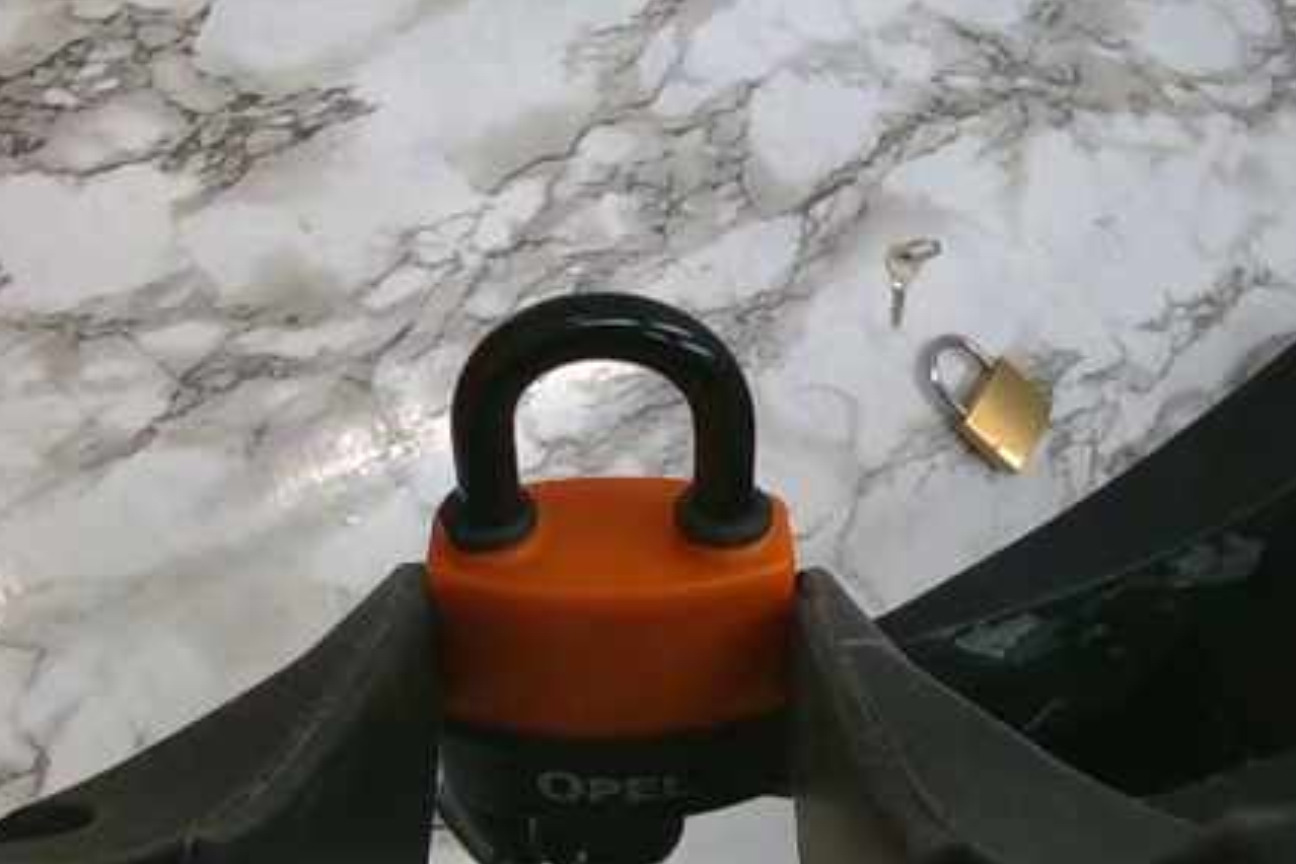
A graduated filter darkens the photo progressively toward its bottom edge. Which of the black shackle or the orange-and-black padlock at [613, 613] gets darkened more? Format: JSON
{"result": "the orange-and-black padlock"}
Assuming identical actual sizes, which would cover more pixels: the black shackle or the small brass padlock at [999, 412]? Format: JSON
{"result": "the black shackle"}
Which side of the key at [911, 254] is the inner side, facing the black shackle, in the image, right or left? Format: JSON
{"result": "left"}
After the wrist spins the camera half a turn around its viewing axis, where would the black shackle be relative to the key at [911, 254]: left or right? Format: JSON
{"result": "right"}
Starting your eye at the small brass padlock at [999, 412] in the image and moving it to the orange-and-black padlock at [613, 613], does your gaze move right or left? Format: JSON
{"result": "left"}
If this photo were printed mirror-reversed across a two-page spread, which page would the small brass padlock at [999, 412] be on, right or left? Format: JSON
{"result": "left"}
